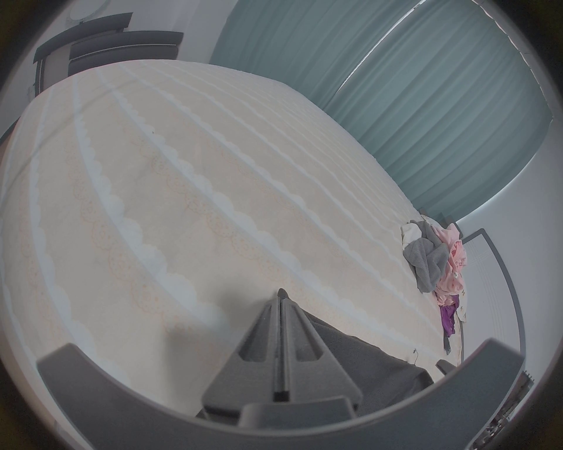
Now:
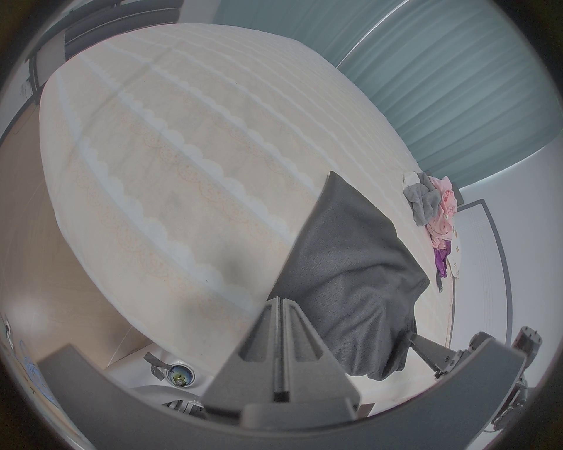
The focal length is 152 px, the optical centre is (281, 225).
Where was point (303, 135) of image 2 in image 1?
[232, 213]
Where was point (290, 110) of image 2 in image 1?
[225, 167]
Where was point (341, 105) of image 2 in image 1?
[320, 149]
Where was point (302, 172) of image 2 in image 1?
[206, 300]
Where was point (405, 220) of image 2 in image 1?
[407, 300]
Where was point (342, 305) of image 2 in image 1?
out of view
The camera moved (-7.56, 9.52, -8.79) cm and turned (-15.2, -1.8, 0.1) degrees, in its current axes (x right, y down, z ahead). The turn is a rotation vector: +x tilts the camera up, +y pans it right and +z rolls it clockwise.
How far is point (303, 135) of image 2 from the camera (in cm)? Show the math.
Match in image 1: (232, 213)
Lens distortion: too large to triangulate
Estimated depth: about 21.9 cm
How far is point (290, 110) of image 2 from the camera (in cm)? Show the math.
Match in image 1: (225, 167)
Lens distortion: too large to triangulate
Estimated depth: about 22.8 cm
